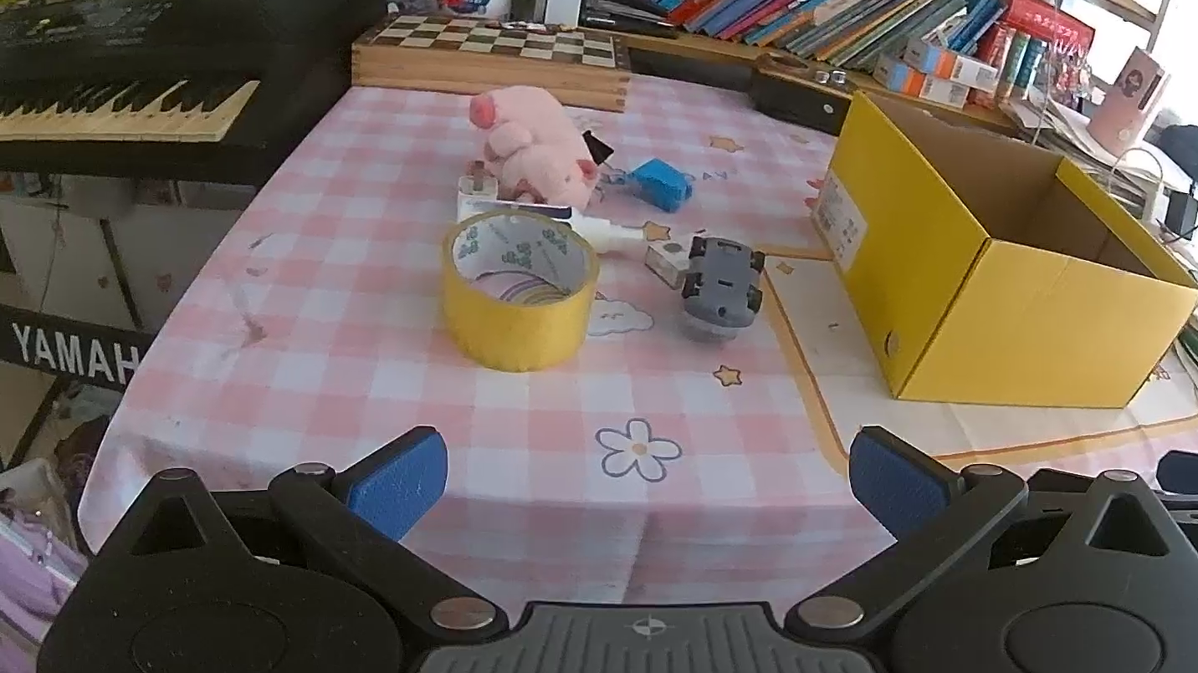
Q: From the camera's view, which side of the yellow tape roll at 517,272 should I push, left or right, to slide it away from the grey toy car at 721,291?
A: right
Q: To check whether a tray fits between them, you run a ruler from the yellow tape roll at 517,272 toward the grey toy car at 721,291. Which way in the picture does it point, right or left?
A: right
